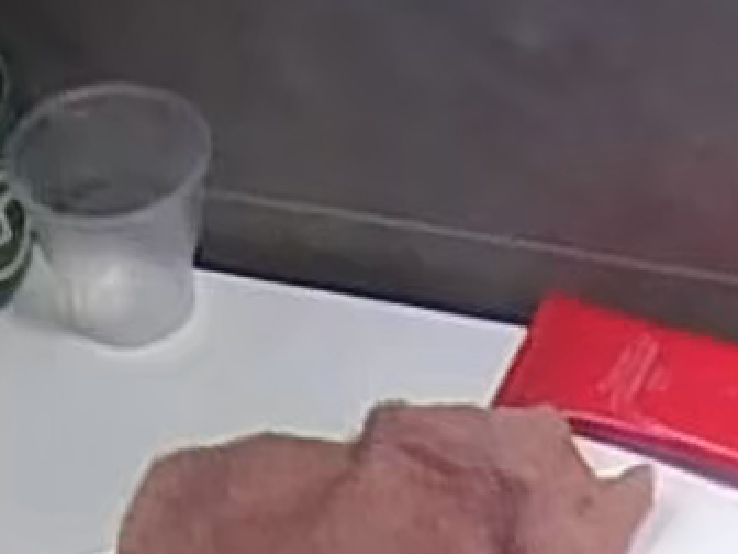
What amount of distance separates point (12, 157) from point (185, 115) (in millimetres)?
67

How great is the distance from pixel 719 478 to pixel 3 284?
0.270 m

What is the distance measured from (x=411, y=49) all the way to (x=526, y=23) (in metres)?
0.044

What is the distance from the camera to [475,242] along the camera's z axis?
2.172ft

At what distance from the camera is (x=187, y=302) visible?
67.0cm

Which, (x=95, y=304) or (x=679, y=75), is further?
(x=95, y=304)

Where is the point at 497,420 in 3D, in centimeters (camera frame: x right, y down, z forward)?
(4.4, 5.0, 60.6)

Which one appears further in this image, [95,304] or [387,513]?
[95,304]

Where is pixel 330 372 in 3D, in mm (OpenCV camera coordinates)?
(-16, 38, 693)

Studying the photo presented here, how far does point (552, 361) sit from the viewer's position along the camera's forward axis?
2.178 ft

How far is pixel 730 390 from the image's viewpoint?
24.53 inches

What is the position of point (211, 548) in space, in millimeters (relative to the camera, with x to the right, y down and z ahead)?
(-54, 94, 594)

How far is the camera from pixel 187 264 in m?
0.660

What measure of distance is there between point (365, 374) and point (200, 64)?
14.5cm

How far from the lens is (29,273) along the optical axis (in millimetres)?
647

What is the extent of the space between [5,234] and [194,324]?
3.23 inches

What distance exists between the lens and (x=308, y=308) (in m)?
0.681

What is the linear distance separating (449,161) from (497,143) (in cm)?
2.2

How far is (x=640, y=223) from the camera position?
0.635 m

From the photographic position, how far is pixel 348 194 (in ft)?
2.171

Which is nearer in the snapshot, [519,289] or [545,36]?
[545,36]
